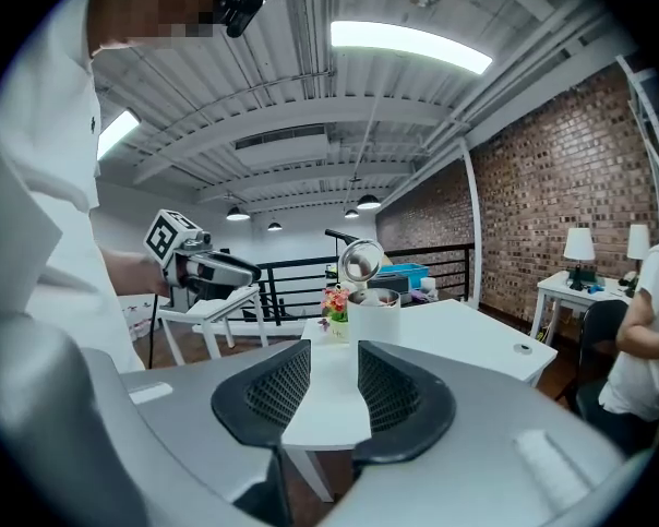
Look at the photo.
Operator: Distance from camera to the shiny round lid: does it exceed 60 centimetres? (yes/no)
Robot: No
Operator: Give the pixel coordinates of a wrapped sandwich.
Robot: Not visible
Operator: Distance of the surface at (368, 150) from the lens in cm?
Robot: ~276 centimetres
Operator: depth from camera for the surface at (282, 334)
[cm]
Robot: ~218 centimetres
